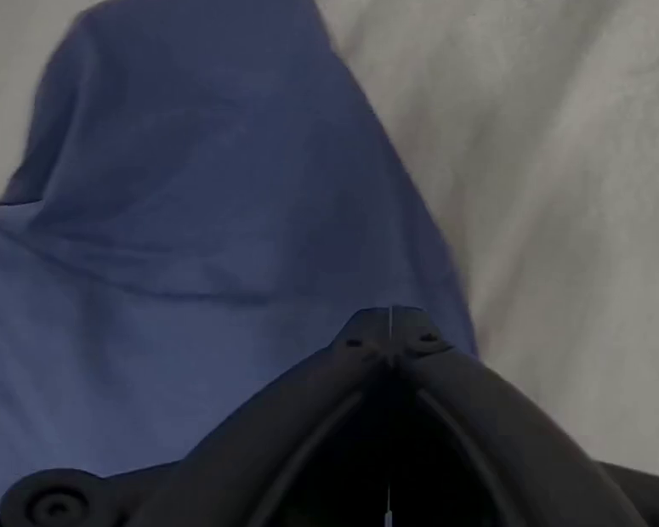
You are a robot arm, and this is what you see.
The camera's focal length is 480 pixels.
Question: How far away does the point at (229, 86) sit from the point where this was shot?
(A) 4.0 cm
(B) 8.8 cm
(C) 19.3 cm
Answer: C

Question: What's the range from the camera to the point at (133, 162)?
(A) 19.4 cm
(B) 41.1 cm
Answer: A

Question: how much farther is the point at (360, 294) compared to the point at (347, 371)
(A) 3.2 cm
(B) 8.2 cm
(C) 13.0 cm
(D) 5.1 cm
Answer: B

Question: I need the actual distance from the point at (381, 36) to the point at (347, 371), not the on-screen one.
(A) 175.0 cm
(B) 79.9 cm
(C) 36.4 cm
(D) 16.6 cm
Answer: D

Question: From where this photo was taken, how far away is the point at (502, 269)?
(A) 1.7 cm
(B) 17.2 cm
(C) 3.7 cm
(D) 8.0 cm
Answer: B

